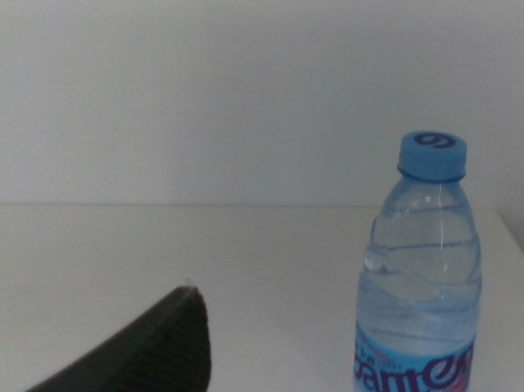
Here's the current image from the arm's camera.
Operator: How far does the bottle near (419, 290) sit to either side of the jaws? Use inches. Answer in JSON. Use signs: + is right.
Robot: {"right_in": 1.0}
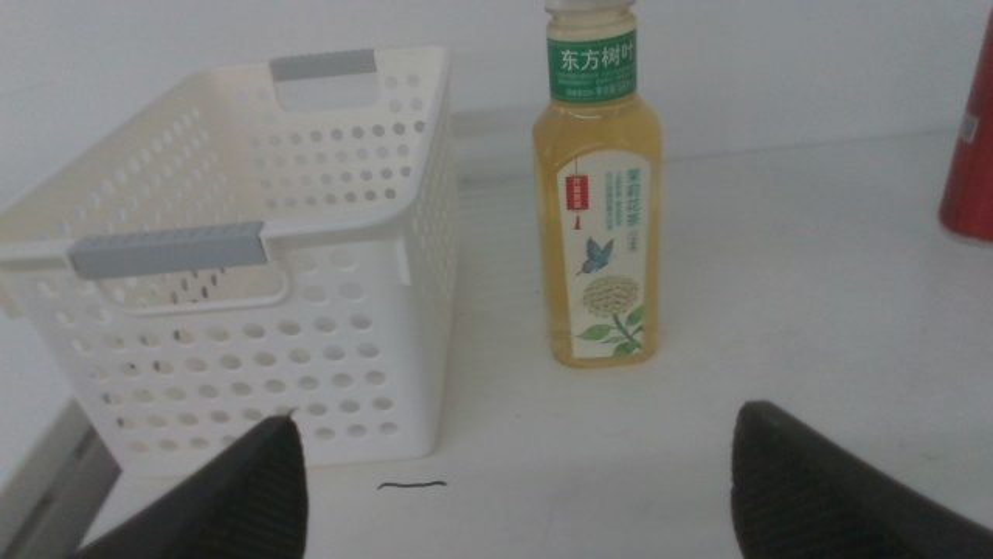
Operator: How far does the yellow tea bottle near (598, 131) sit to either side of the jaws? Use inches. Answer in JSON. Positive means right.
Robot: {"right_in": 1.7}
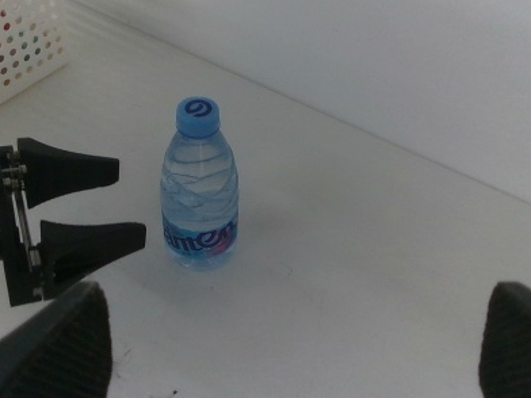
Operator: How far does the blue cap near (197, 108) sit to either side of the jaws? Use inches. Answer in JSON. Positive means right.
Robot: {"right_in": -2.2}
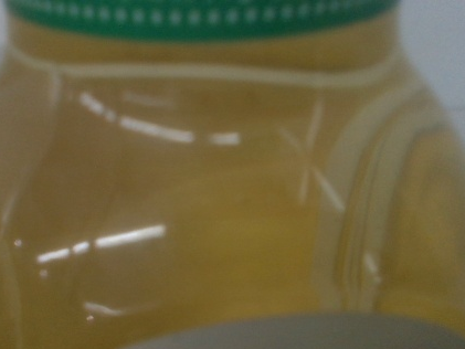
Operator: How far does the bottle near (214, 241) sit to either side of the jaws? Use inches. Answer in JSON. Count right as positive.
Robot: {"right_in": 0.3}
